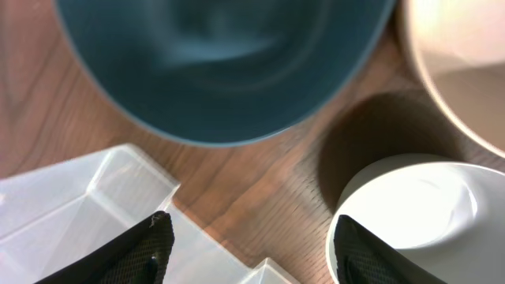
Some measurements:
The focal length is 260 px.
1. Operator question: how far should I jog the arm left/right and up/down to center on the dark blue bowl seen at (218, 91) in inches?
To line the gripper up with the dark blue bowl, it should move 1.0 inches left and 1.0 inches up.
2. In the direction the fingers point, how far is the dark blue bowl ahead of the jaws in inches?
The fingertips would draw even with the dark blue bowl after a forward move of 4.5 inches.
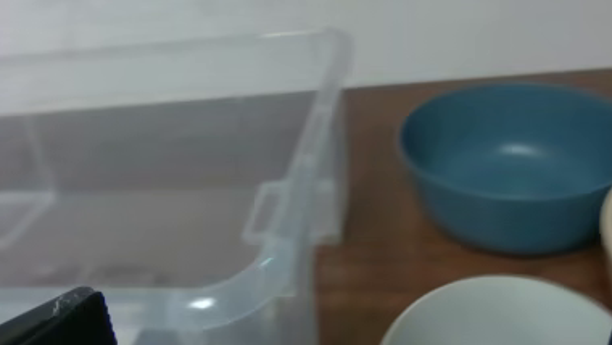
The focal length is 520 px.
3. In the direction the fingers point, how far is the blue bowl seen at (521, 150) ahead of the jaws in inches?
The fingertips would draw even with the blue bowl seen at (521, 150) after a forward move of 13.0 inches.
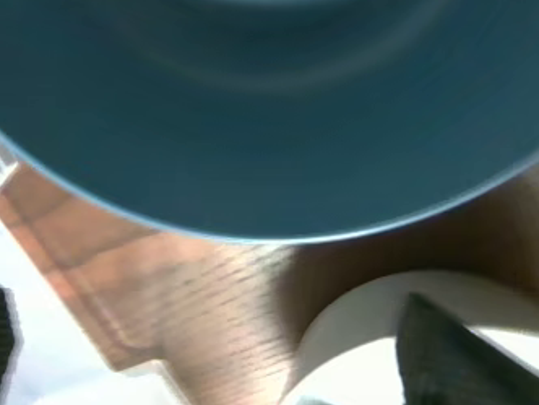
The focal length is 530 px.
4. In the direction the fingers point, how far is the blue bowl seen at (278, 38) ahead of the jaws in inches?
The fingertips would draw even with the blue bowl after a forward move of 3.7 inches.
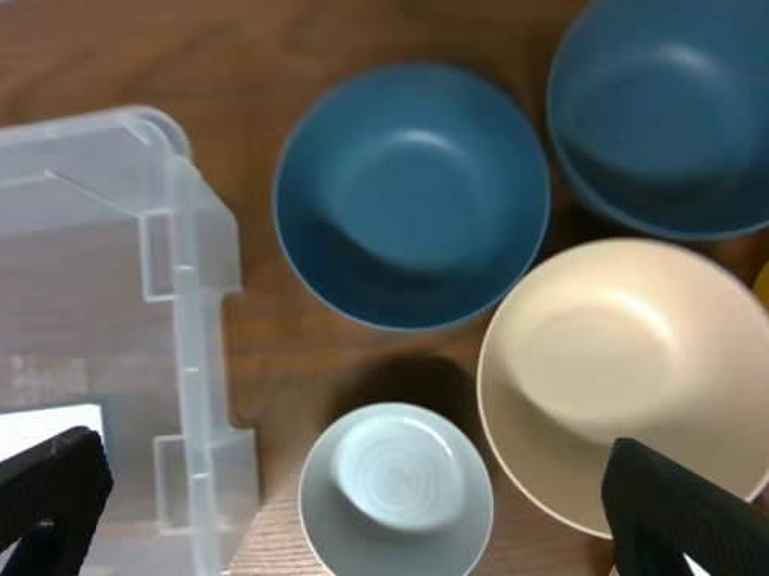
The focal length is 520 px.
5. In the direction the fingers point, how far is the blue bowl seen at (414, 199) ahead of the jaws in inches?
The fingertips would draw even with the blue bowl seen at (414, 199) after a forward move of 11.9 inches.
